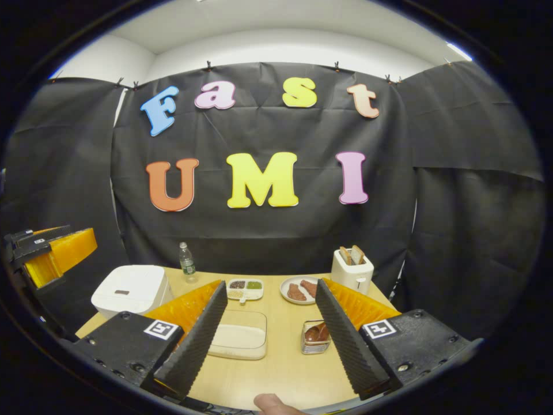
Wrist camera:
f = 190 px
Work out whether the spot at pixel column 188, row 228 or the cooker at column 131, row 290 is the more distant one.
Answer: That would be the spot at pixel column 188, row 228.
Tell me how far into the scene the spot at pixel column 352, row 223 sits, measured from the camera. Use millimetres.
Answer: Close to 967 millimetres.
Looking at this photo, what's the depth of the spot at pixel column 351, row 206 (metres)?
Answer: About 0.958 metres.
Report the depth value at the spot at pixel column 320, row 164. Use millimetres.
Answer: Its depth is about 949 millimetres.
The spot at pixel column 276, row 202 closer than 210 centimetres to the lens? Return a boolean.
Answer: True
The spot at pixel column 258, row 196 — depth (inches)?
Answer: It's 36.8 inches away.
